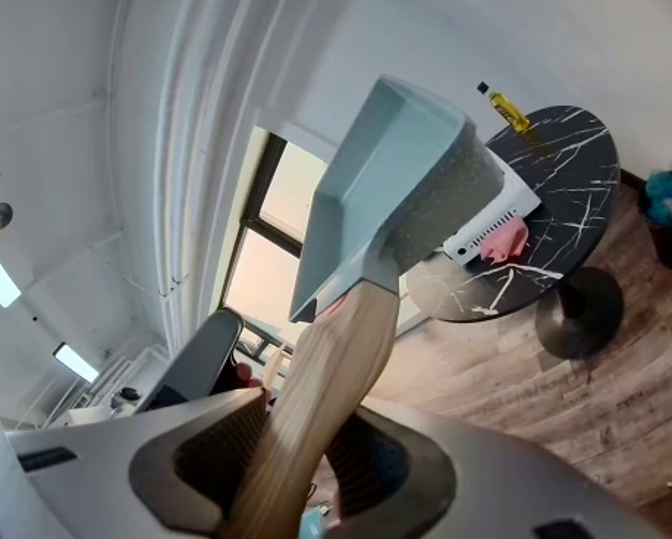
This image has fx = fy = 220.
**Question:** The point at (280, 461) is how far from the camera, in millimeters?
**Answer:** 63 millimeters

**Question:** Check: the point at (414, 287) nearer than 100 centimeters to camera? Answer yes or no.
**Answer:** Yes

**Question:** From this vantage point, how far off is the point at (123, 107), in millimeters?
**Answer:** 1057 millimeters

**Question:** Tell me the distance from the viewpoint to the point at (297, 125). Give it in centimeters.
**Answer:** 117.5 centimeters

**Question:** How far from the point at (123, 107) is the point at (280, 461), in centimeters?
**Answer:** 231.9 centimeters

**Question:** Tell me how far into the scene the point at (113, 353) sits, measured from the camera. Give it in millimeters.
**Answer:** 2495 millimeters

